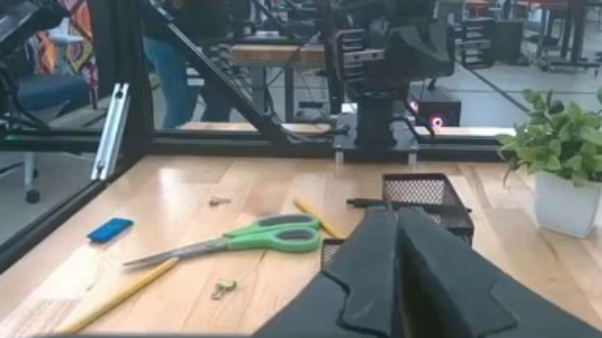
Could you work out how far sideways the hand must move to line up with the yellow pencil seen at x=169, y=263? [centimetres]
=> left by 17.5
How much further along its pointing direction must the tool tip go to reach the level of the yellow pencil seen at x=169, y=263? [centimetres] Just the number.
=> 30.2
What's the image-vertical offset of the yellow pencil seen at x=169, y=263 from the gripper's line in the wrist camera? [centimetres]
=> down by 20.1
